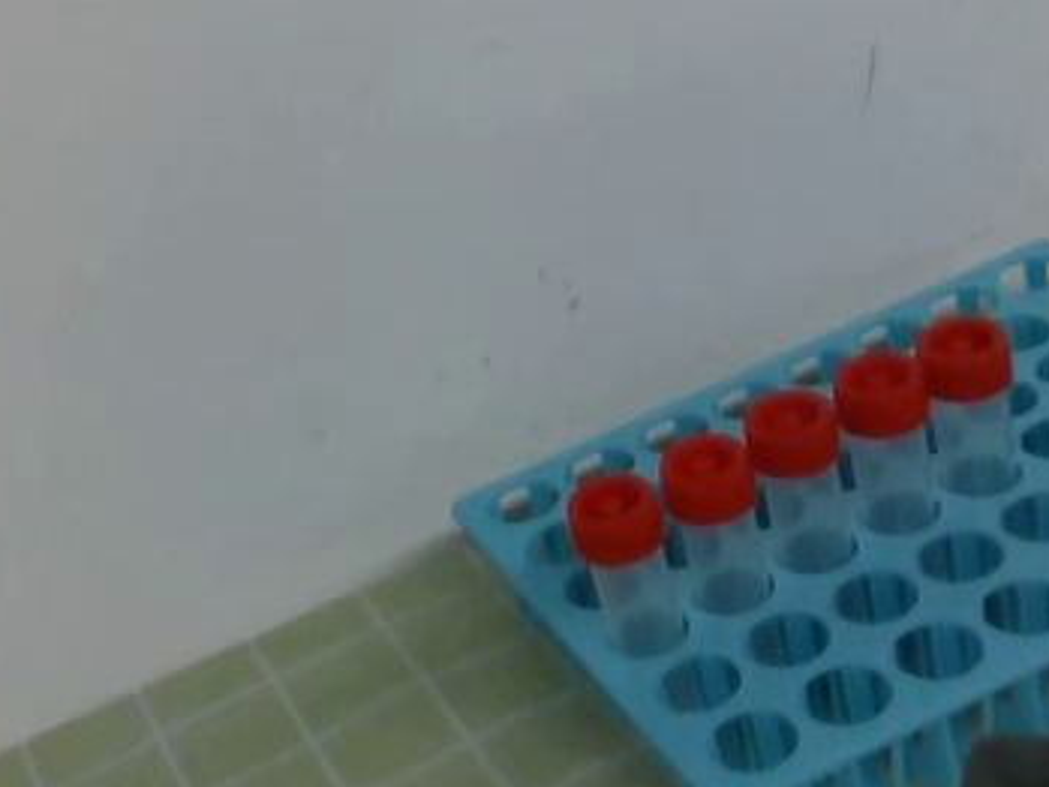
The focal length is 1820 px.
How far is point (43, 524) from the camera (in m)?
0.715
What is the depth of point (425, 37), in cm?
67.0
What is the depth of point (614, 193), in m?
0.719
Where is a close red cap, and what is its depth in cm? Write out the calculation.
Position in the image: (704, 470)
Edge pixels: (662, 479), (752, 479)
Size in pixels = 752 - 662 = 90 px
Actual size ≈ 2.9 cm
Depth = focal length × actual size / size in pixels = 1820 × 2.9 / 90 = 58.6 cm
